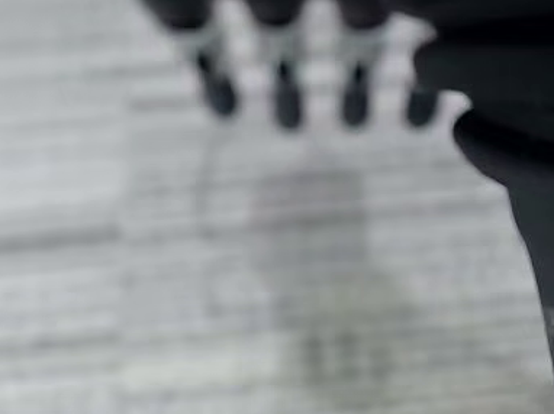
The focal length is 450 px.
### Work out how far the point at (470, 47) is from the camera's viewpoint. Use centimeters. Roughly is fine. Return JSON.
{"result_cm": 7}

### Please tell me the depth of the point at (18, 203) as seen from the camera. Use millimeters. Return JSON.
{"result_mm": 406}

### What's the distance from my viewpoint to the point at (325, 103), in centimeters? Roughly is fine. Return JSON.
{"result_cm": 37}

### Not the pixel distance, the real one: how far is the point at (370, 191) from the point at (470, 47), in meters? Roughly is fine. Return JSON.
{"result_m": 0.28}

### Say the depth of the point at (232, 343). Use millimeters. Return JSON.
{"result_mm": 348}

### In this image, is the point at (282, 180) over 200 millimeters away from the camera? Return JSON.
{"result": true}

